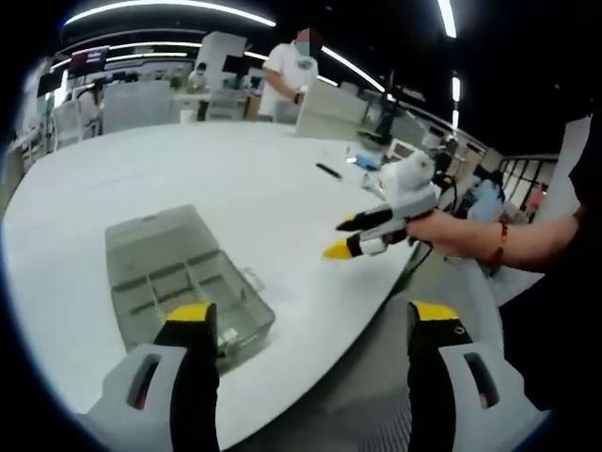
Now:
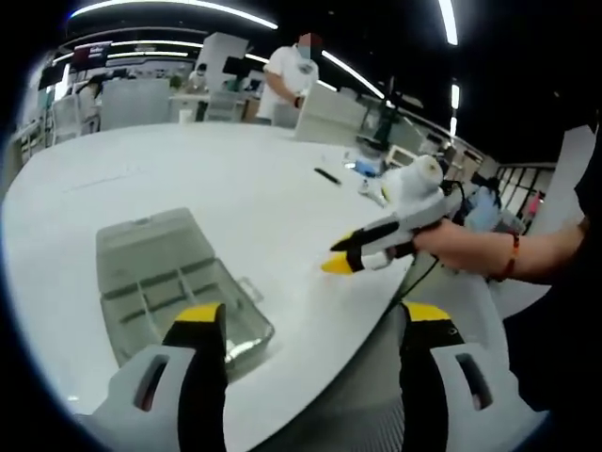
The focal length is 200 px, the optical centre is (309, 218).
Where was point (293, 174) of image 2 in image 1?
[295, 170]
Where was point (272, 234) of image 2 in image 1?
[274, 228]
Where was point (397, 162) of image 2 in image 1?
[398, 155]
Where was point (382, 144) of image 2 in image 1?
[383, 138]
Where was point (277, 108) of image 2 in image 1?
[278, 105]
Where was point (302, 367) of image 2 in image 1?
[302, 354]
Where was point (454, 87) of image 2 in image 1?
[455, 79]
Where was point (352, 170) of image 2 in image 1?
[353, 165]
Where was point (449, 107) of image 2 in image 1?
[450, 100]
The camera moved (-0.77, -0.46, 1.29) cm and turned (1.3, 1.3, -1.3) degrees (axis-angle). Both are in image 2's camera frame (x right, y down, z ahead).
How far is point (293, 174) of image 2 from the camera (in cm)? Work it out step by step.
In image 1: (295, 170)
Lens distortion: small
Corrected for the turn = (295, 170) rotated by (-1.3, -1.3, 1.3) degrees = (292, 174)
Disparity in x = 292 − 293 = -1 px, too small to triangulate
Depth by eye ≈ 62.8 cm
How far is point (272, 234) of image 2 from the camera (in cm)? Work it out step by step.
In image 1: (274, 228)
Lens distortion: small
Corrected for the turn = (274, 228) rotated by (-1.3, -1.3, 1.3) degrees = (269, 232)
Disparity in x = 269 − 272 = -3 px, too small to triangulate
Depth by eye ≈ 35.7 cm
